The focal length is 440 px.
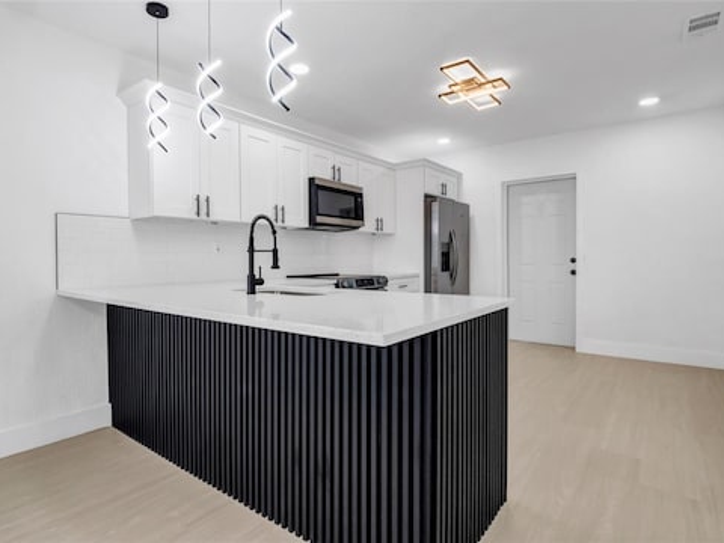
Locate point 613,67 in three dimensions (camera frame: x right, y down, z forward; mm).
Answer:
(1932, -1573, 3369)

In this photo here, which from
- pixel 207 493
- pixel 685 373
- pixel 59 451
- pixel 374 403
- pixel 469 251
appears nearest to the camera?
pixel 374 403

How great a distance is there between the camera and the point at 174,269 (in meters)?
3.31

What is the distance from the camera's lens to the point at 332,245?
479cm

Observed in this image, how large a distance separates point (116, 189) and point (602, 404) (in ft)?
12.6

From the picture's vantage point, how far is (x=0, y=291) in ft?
8.16

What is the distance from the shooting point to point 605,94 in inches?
155

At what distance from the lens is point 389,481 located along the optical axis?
136cm

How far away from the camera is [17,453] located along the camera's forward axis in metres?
2.54

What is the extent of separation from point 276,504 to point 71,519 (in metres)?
0.93

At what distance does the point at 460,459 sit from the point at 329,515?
50 cm

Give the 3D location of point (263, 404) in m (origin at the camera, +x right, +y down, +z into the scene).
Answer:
(-0.40, 0.54, 1.75)

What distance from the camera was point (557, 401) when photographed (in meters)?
3.35

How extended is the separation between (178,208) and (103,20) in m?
1.19

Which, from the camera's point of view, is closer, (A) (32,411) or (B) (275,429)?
(B) (275,429)

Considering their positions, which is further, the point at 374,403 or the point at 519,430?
the point at 519,430

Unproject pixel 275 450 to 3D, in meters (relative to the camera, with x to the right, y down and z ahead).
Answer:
(-0.34, 0.70, 1.71)

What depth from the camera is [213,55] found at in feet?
10.2

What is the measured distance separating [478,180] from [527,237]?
0.98m

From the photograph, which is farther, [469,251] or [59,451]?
[469,251]

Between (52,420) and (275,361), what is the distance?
1.98 m

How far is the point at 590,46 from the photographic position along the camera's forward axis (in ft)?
9.94

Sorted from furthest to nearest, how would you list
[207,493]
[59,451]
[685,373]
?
[685,373] > [59,451] > [207,493]
